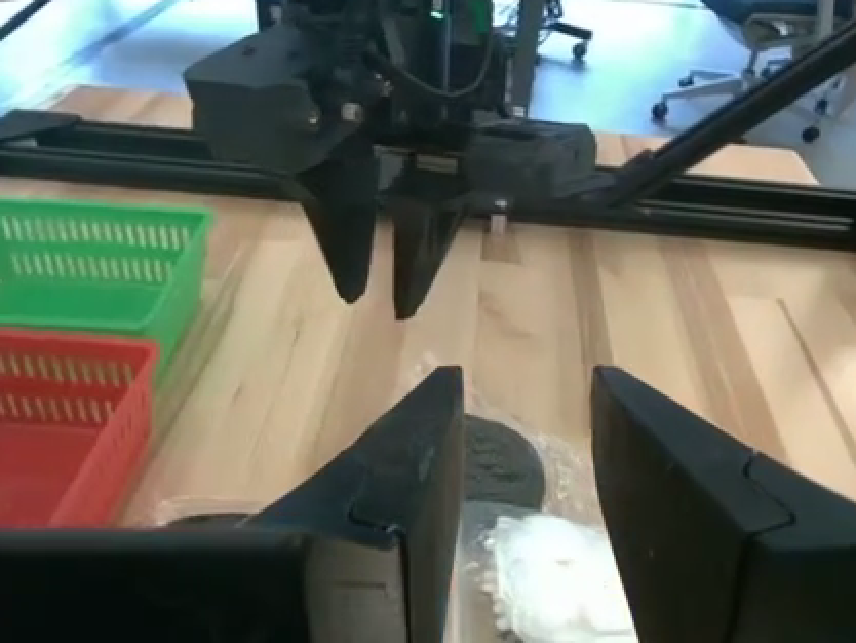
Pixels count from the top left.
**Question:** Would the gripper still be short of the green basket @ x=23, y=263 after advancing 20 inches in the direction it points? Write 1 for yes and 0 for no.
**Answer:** 0

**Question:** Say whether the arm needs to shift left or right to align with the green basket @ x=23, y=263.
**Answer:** Pretty sure it's left.

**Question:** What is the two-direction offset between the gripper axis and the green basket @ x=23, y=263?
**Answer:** It's 12.0 inches left and 3.2 inches down in the gripper's frame.

